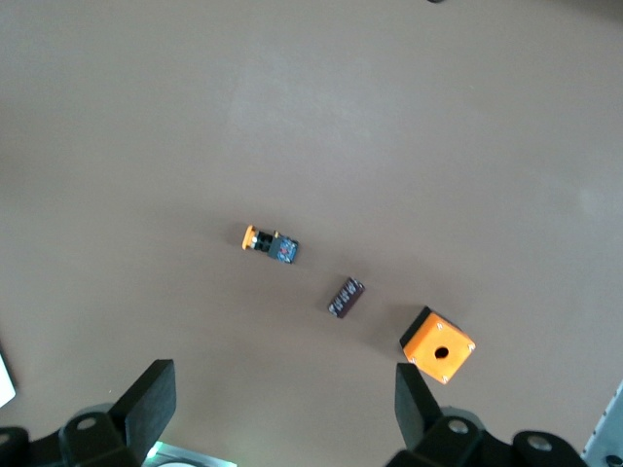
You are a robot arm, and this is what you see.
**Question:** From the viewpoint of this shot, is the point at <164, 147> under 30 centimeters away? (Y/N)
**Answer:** N

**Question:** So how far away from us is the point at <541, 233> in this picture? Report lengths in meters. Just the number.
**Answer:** 0.581

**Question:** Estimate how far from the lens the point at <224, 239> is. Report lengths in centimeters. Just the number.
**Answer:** 58.7

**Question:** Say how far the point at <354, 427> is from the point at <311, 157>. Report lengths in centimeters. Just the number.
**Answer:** 46.2

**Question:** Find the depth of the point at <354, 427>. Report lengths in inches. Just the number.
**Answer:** 25.4

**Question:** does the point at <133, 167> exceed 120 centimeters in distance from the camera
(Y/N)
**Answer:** N

